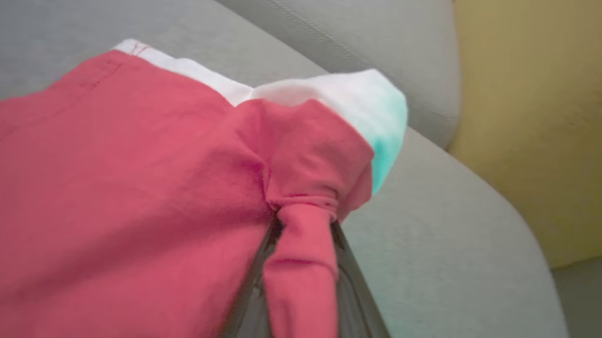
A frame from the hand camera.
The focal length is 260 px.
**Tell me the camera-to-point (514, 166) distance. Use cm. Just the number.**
38.7

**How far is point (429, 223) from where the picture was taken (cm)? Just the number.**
20.6

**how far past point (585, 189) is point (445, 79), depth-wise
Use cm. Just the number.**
15.8

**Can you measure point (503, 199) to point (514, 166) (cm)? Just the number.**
10.2

